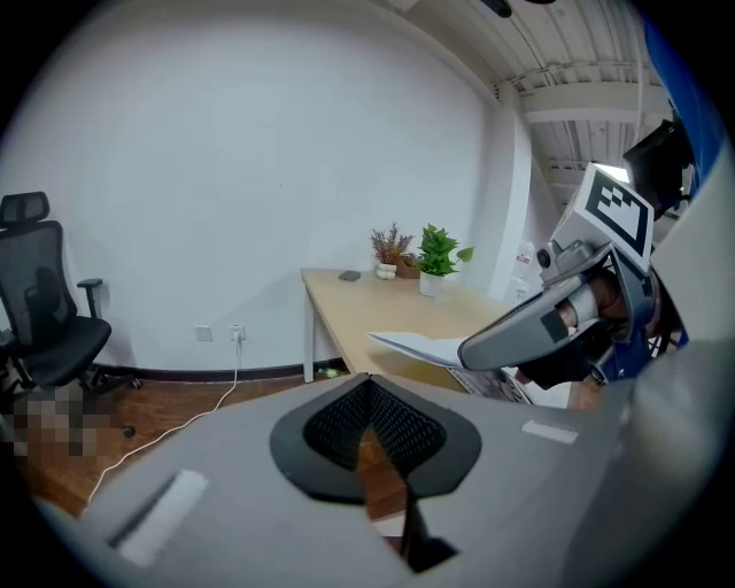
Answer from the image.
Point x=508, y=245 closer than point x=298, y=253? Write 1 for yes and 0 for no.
0
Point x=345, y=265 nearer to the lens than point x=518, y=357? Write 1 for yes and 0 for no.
0
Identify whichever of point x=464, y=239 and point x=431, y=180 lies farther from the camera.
Point x=464, y=239 is the farther one.
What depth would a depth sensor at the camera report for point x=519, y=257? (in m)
I'd estimate 1.675 meters.
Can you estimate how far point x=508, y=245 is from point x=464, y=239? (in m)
The distance is about 0.482 meters.
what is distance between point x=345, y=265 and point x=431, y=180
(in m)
roughly 0.838 meters
